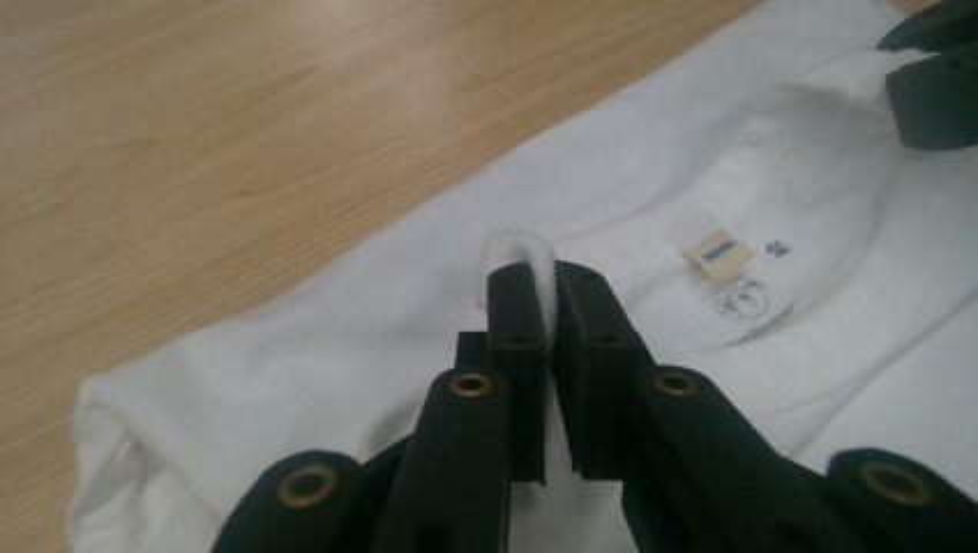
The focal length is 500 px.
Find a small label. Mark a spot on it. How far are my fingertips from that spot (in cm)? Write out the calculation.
Where the fingertips would meet: pixel (532, 309), depth ≈ 11.4 cm
Small label: pixel (720, 254), depth ≈ 13.4 cm
Forward = object depth - fingertip depth = 13.4 - 11.4 = 2.0 cm
Right of the fingertips ≈ 5.2 cm
Down from the fingertips ≈ -1.3 cm
Straight-line distance = √(forward² + right² + down²) = √(2.0² + 5.2² + (-1.3)²) = 5.7 cm
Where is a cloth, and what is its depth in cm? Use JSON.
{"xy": [746, 146], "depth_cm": 15.2}
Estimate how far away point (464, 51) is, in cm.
21.9
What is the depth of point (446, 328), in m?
0.13
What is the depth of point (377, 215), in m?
0.17
